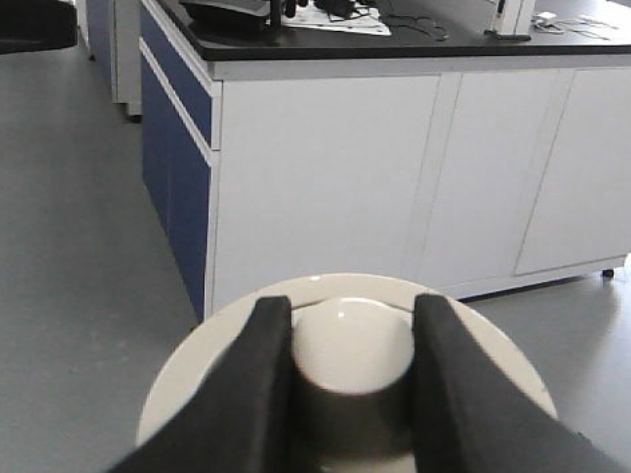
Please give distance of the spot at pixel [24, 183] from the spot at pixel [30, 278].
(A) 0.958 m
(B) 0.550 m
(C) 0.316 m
B
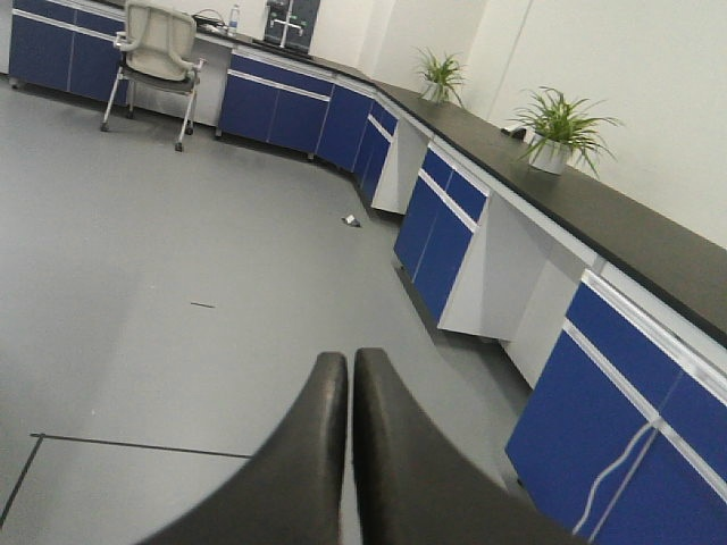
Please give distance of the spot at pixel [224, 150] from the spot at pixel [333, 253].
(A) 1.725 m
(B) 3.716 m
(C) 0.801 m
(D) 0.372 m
A
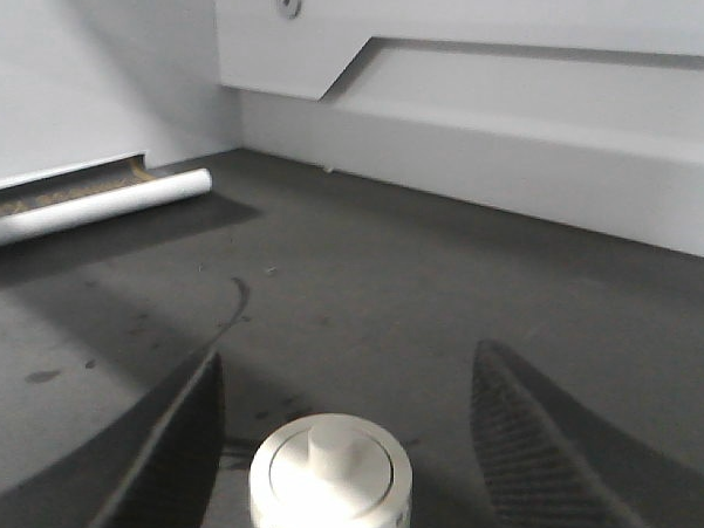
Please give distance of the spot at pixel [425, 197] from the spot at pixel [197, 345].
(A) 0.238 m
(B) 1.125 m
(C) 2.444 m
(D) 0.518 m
D
